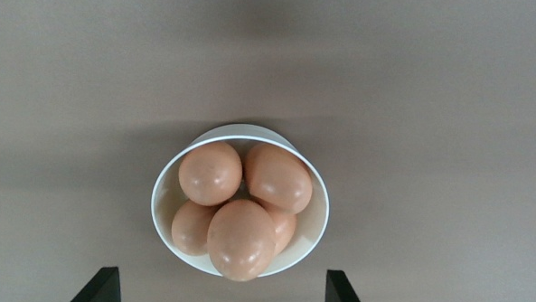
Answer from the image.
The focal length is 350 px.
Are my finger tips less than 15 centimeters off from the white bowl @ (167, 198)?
Yes

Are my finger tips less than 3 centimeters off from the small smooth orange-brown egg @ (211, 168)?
No

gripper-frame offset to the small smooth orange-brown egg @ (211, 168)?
Left 1.1 centimeters, then up 4.2 centimeters, then forward 5.7 centimeters

